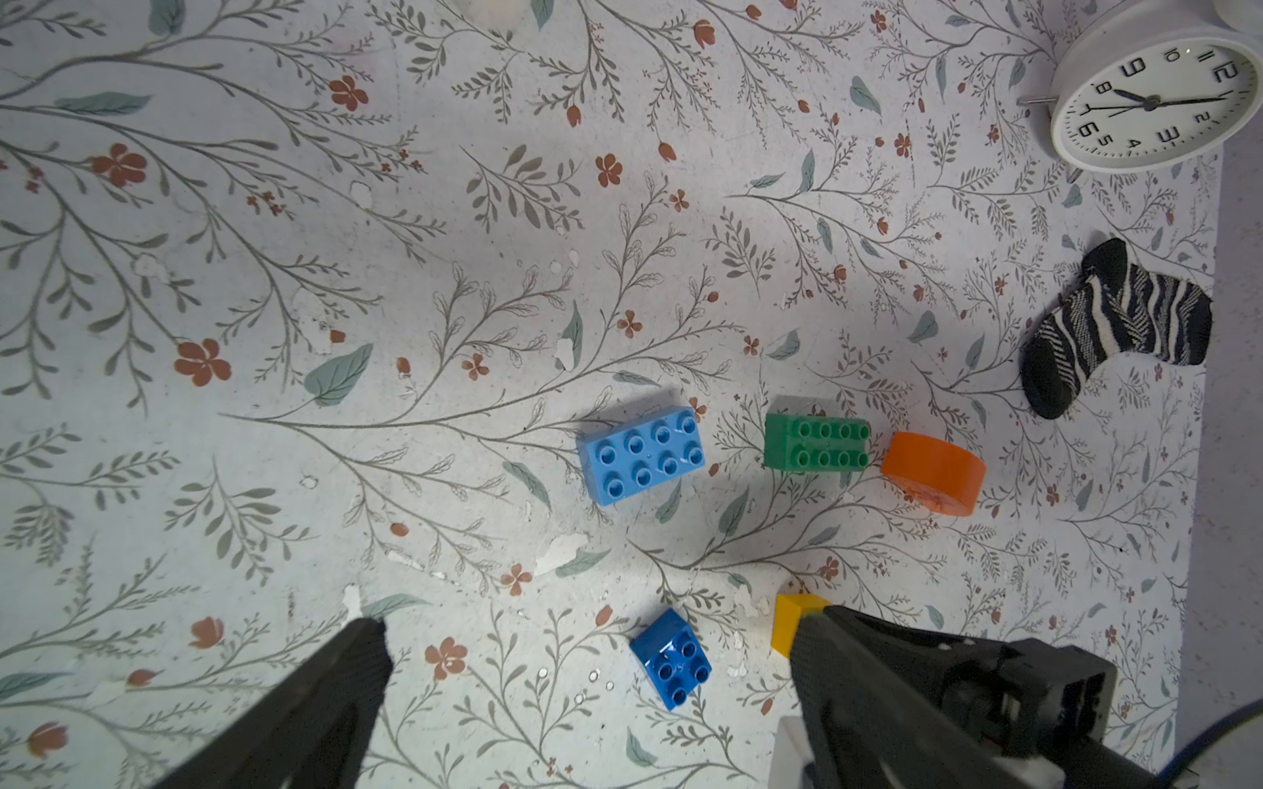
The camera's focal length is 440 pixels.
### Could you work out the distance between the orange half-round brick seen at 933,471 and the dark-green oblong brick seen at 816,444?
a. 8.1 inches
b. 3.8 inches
b

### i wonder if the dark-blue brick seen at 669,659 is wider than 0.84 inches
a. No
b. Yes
b

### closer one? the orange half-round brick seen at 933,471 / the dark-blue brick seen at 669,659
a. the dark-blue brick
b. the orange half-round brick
a

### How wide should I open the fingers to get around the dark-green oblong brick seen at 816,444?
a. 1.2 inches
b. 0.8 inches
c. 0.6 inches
a

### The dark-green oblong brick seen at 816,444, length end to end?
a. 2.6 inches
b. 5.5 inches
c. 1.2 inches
a

